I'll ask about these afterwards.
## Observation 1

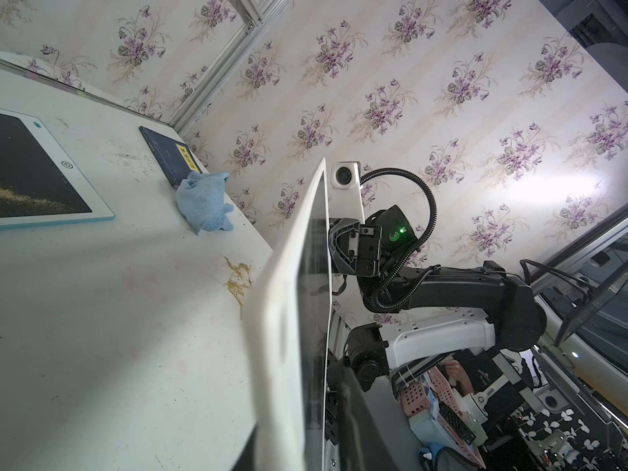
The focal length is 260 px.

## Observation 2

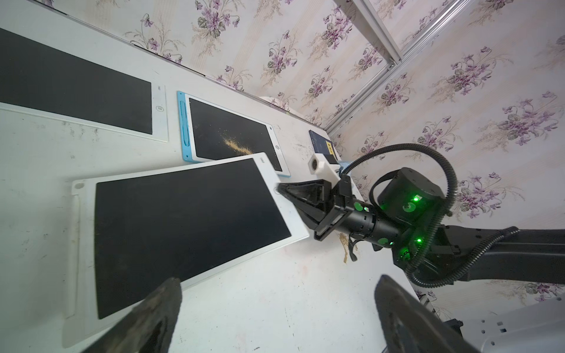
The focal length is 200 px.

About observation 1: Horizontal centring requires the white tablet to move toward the right.
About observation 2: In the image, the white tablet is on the left.
